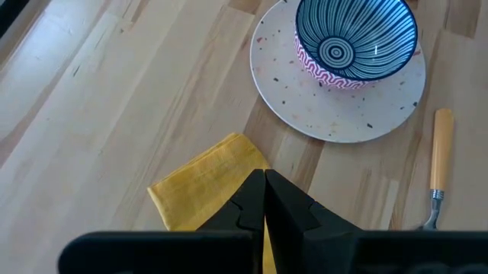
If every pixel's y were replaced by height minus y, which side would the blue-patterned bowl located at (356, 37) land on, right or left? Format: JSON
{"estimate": "right"}
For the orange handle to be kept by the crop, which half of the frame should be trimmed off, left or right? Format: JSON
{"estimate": "left"}
